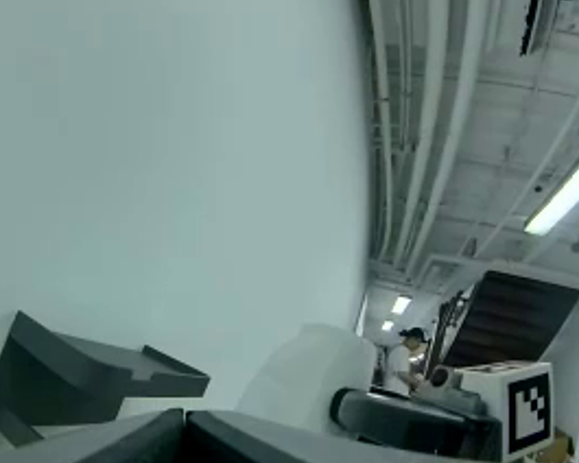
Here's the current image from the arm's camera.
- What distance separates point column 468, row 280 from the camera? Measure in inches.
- 176.3 inches
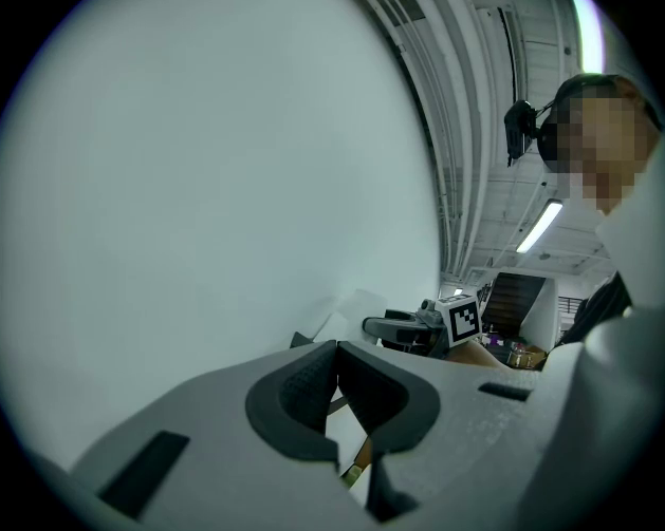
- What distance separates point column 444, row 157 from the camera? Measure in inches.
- 45.0 inches
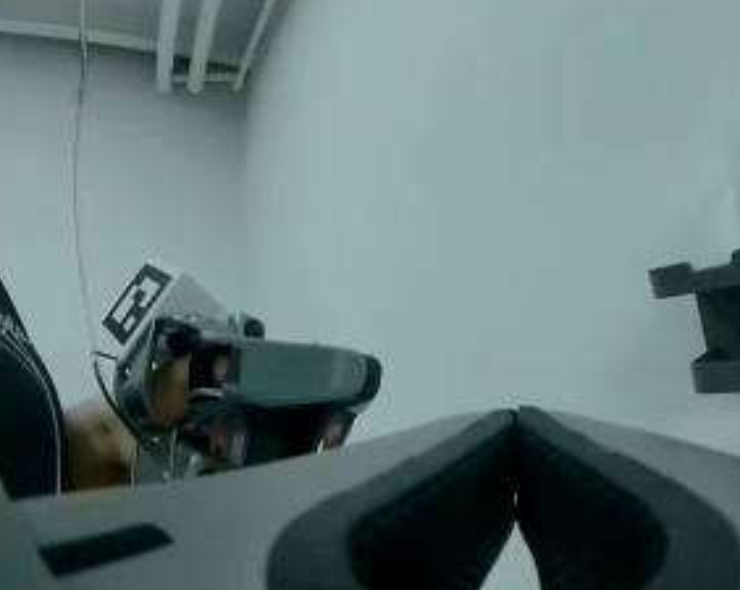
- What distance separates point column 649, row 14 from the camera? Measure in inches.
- 9.6 inches
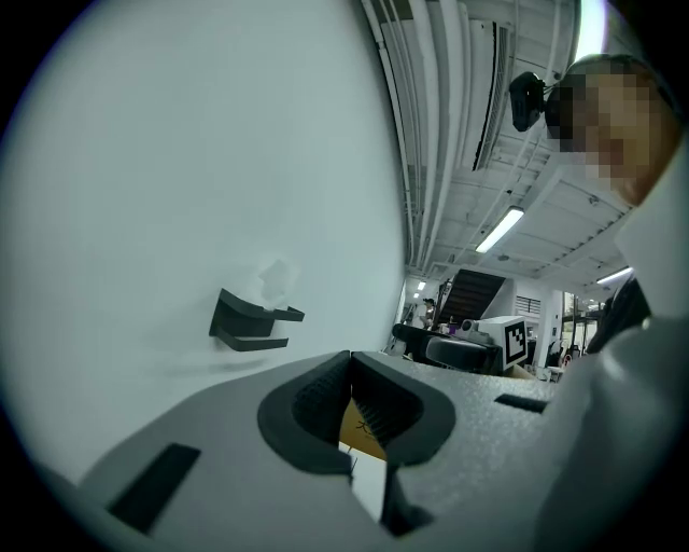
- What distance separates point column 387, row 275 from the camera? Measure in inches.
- 72.1 inches
